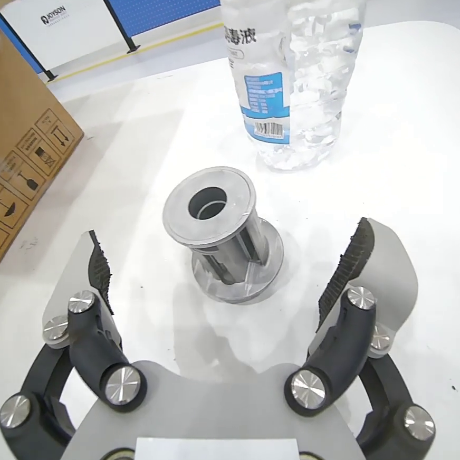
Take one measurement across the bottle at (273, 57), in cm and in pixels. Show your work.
True size ≈ 7.4 cm
Opposite edges: (228, 57), (355, 57)
Apparent size = 355 - 228 = 127 px
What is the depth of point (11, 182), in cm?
27.5
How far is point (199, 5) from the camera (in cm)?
235.5
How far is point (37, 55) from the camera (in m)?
3.11
